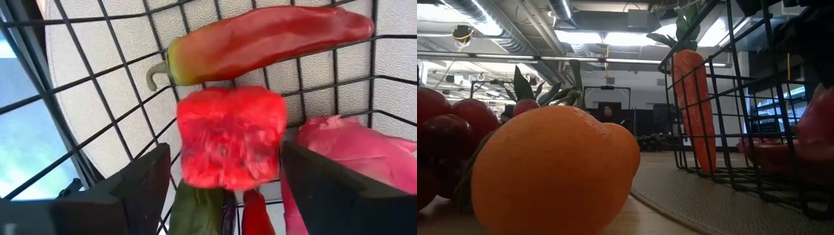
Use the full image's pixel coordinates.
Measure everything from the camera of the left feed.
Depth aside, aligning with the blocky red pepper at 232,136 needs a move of 2 mm to the right and 8 mm up.
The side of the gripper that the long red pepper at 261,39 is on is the right.
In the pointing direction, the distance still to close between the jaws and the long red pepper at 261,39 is 42 mm.
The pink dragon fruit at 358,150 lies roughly 76 mm from the fingertips.
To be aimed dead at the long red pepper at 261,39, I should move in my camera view up.
